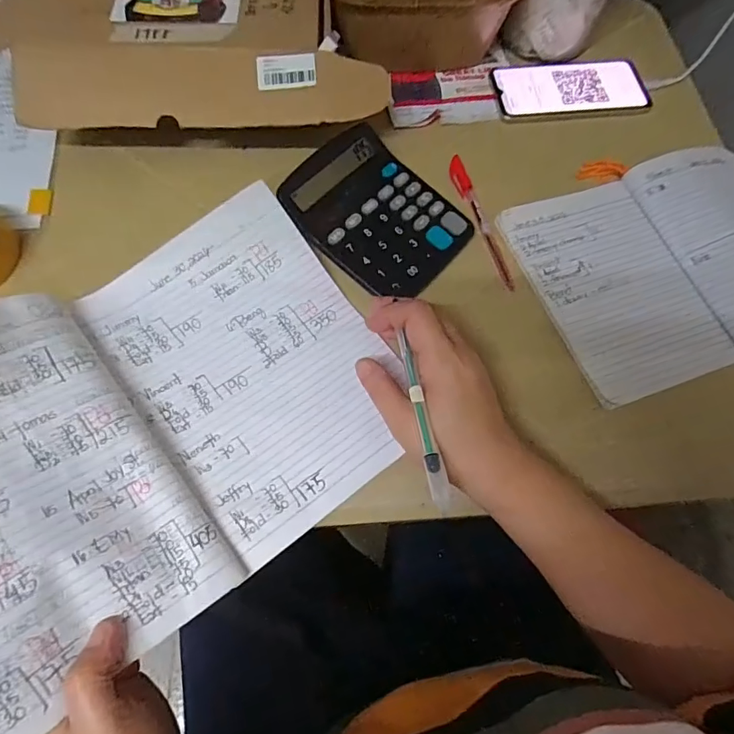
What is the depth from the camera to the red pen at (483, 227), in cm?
43.7
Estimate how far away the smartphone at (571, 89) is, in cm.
50.1
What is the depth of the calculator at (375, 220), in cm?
41.3
